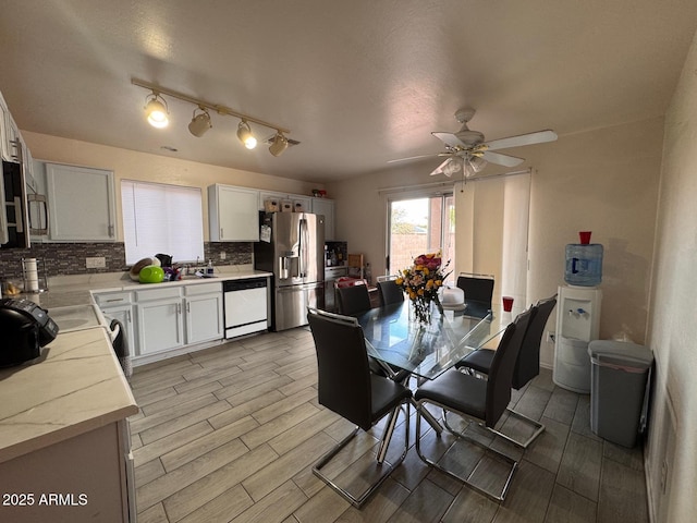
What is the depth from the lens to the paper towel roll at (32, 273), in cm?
264.8
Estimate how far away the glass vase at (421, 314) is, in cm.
240.4
